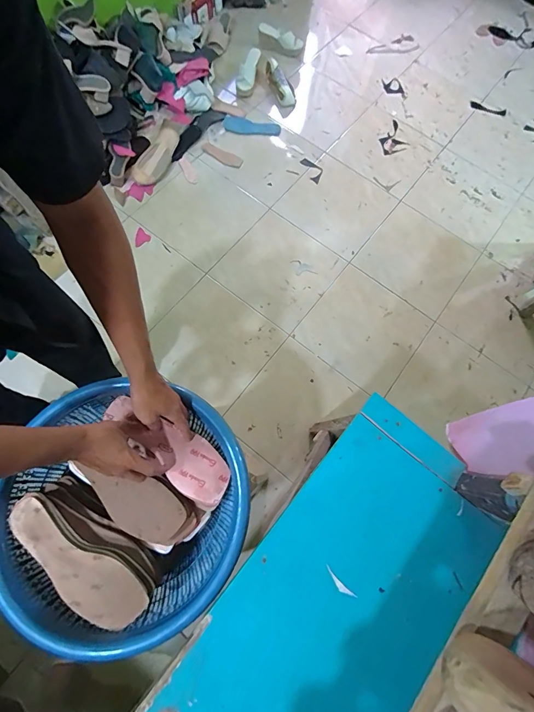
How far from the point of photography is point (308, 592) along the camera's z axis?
492 millimetres

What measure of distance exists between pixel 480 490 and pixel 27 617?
2.161 feet

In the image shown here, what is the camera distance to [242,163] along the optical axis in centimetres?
146.6

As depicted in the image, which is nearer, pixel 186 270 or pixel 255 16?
pixel 186 270

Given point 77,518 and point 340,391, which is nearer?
point 77,518

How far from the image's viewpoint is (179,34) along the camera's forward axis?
1.51 meters

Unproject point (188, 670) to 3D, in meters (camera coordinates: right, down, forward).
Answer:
(-0.104, 0.418, 0.458)

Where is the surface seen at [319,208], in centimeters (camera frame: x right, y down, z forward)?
(21.6, -60.4, 140.8)

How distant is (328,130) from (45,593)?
1851mm

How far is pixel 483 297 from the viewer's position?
1295 millimetres

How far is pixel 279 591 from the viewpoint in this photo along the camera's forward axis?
489mm

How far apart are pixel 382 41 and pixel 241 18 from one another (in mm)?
710

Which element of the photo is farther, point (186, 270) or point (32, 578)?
point (186, 270)

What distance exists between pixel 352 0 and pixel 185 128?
1319 mm

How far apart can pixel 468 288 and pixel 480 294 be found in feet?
0.17

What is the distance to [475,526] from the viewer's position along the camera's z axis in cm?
52.7

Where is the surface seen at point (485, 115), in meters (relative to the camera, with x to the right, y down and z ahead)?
(0.982, -1.083, 1.553)

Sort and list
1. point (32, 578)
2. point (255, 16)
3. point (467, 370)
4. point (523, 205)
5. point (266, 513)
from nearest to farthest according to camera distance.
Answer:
point (32, 578), point (266, 513), point (467, 370), point (523, 205), point (255, 16)

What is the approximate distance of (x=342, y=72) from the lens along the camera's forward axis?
195.4 centimetres

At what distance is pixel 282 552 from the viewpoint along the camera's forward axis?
50.6cm

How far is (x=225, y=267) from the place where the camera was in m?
1.30

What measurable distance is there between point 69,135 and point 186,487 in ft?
1.63

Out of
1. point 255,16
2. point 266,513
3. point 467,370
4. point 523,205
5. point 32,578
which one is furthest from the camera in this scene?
point 255,16
